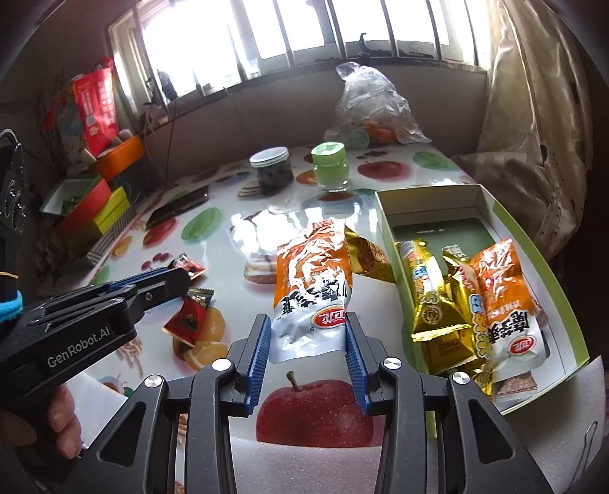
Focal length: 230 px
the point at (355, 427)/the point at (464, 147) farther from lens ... the point at (464, 147)
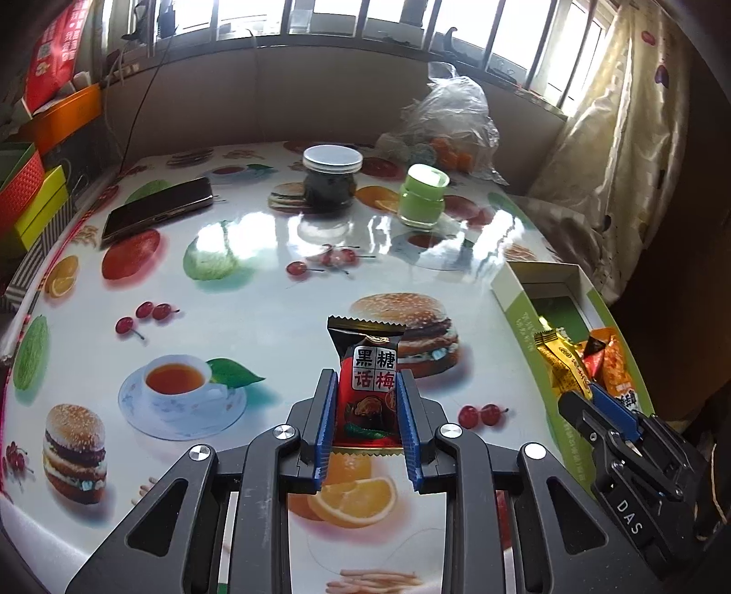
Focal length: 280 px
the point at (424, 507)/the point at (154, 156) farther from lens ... the point at (154, 156)
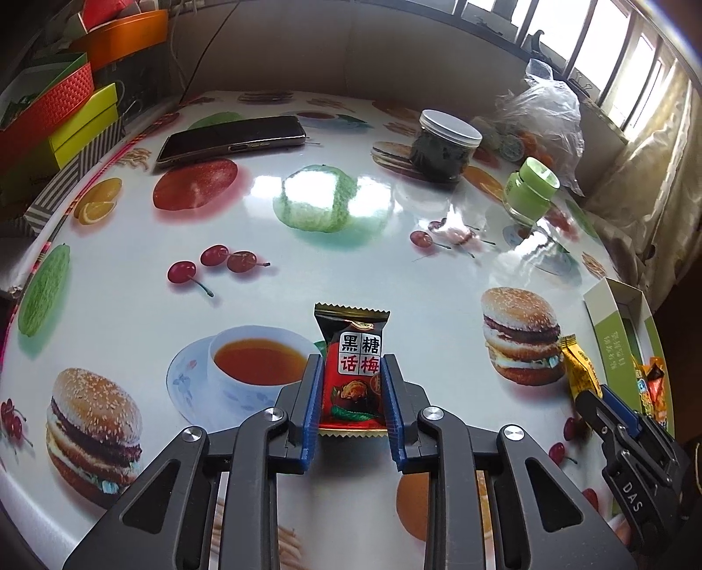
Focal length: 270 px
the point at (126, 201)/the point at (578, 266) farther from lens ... the point at (578, 266)
